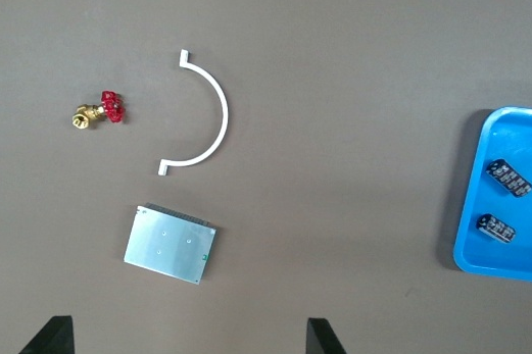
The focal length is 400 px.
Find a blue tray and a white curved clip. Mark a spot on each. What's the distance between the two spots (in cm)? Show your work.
Blue tray: at (510, 132), depth ≈ 61.0 cm
White curved clip: at (185, 63), depth ≈ 60.9 cm
Difference across the image ≈ 51.5 cm
Depth difference = 61.0 - 60.9 = 0.1 cm
Distance = √(difference across the image² + depth difference²) = √(51.5² + 0.1²) = 51.5 cm
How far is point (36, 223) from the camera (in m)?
0.685
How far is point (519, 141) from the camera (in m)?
0.611
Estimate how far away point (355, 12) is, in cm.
60.1
